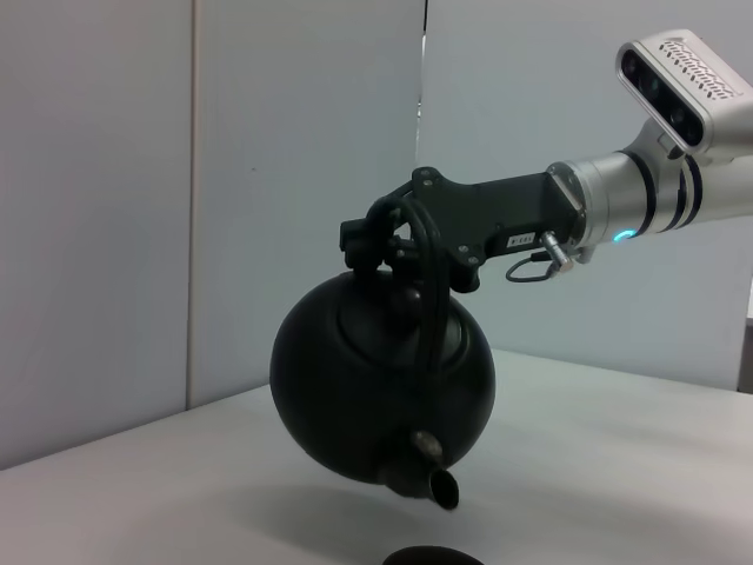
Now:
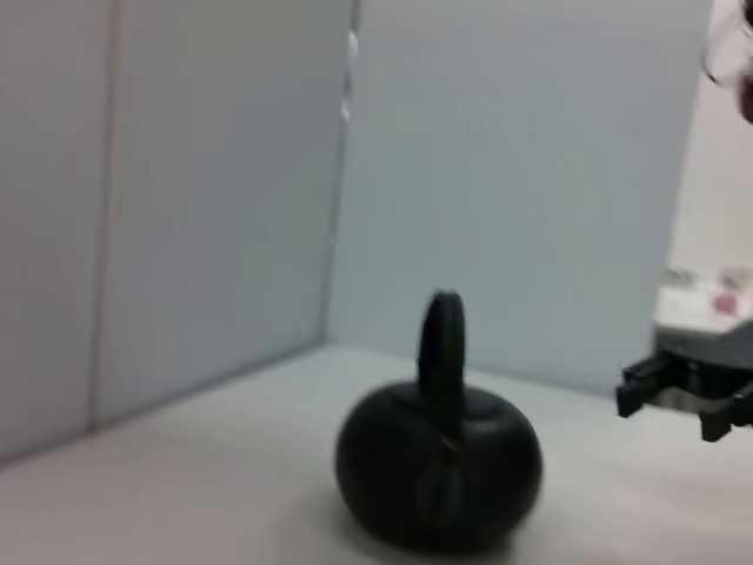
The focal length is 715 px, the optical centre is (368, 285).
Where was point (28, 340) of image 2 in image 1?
[125, 323]
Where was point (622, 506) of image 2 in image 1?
[703, 481]
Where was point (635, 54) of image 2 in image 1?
[713, 31]
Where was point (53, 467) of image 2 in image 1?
[148, 439]
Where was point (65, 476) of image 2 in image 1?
[158, 446]
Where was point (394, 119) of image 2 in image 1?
[469, 115]
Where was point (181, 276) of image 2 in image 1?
[264, 268]
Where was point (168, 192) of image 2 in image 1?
[249, 189]
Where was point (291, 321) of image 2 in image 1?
hidden
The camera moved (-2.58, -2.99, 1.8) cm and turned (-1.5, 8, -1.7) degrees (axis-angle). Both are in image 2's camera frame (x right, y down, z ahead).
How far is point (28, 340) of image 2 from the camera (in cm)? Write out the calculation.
In image 1: (125, 323)
Lens distortion: small
Corrected for the turn = (125, 323) rotated by (1.5, -8, 1.7) degrees = (7, 297)
Shift in y = 297 - 340 = -43 px
Pixels from centre = 297 - 285 = 12 px
Depth = (focal length × move down - pixels from centre × move ahead) / shift = (715 × (-2.99) - 12 × 1.8) / (-43) = (-2137.85 - 21.6) / (-43) = -2159.45 / (-43) = 50.2 cm
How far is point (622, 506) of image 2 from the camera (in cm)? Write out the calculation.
In image 1: (703, 481)
Lens distortion: small
Corrected for the turn = (703, 481) rotated by (1.5, -8, 1.7) degrees = (581, 459)
Shift in y = 459 - 506 = -47 px
Pixels from centre = 459 - 285 = 174 px
Depth = (focal length × move down - pixels from centre × move ahead) / shift = (715 × (-2.99) - 174 × 1.8) / (-47) = (-2137.85 - 313.2) / (-47) = -2451.05 / (-47) = 52.2 cm
